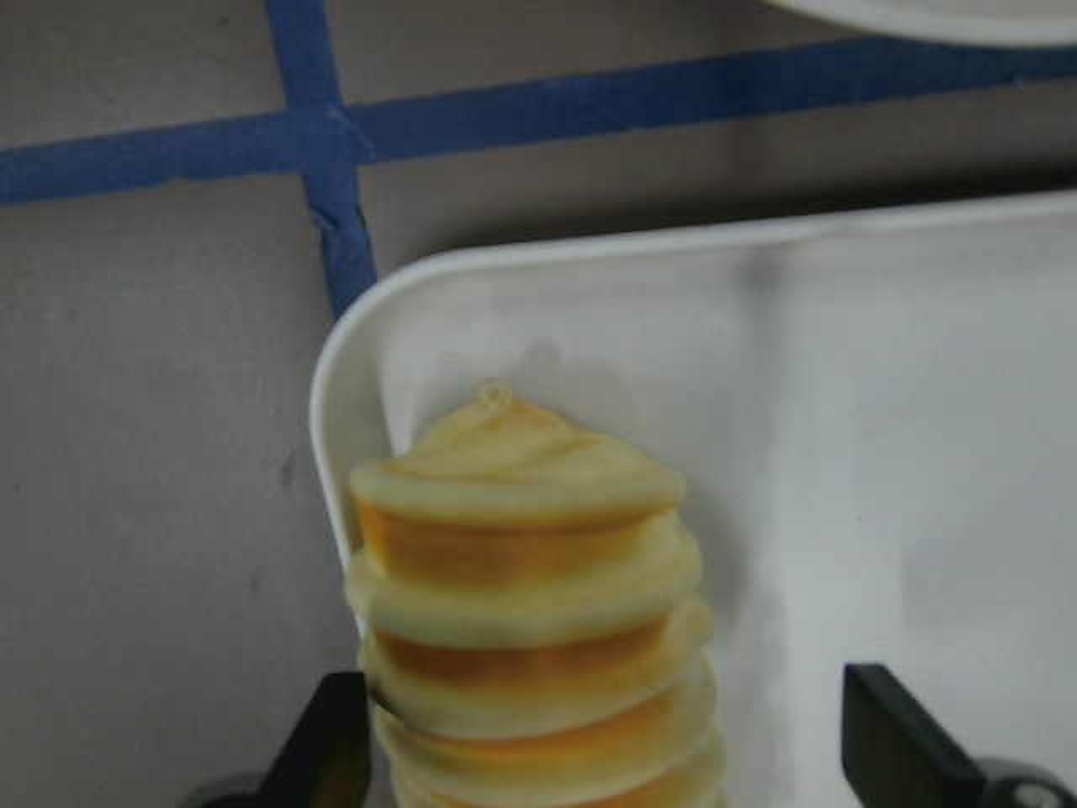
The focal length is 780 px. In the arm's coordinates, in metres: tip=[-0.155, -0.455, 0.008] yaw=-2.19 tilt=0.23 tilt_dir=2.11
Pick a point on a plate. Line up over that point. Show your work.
Plate: pixel (854, 379)
Going straight down, the gripper lands at: (599, 685)
Offset right in the picture ≈ 0.047 m
Offset up in the picture ≈ 0.064 m
Picture right, in the arm's axes = (cos(yaw), sin(yaw)) = (cos(-2.19), sin(-2.19)) = (-0.580, -0.814)
Picture up, in the arm's axes = (-sin(yaw), cos(yaw)) = (0.814, -0.580)
Move = offset right × picture right + offset up × picture up = 0.047 × (-0.580, -0.814) + 0.064 × (0.814, -0.580) = (0.025, -0.075) m
Target = tip + move = (-0.155, -0.455) + (0.025, -0.075) = (-0.130, -0.530) m
Length of the move = √(0.025² + (-0.075)²) = 0.079 m
Lined up before moving (within 0.02 m)? 0.079 ≥ 0.02, so no
